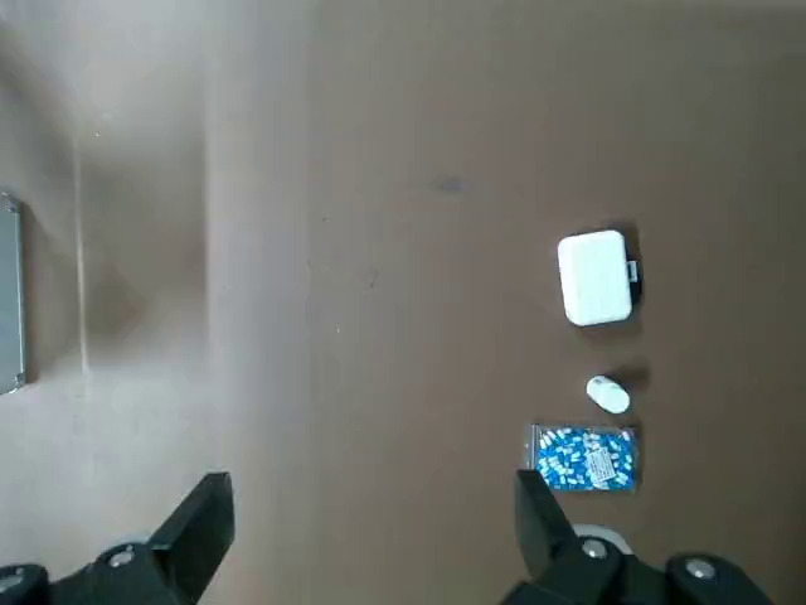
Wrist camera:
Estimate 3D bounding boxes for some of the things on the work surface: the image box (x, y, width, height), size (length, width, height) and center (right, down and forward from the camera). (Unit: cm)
- white plastic box: [558, 231, 74, 95]; [10.8, 7.7, 3.3]; [23.1, -3.0, 59.5] cm
- small white oval object: [586, 376, 44, 37]; [3.5, 3.4, 5.1]; [25.0, 11.1, 59.9] cm

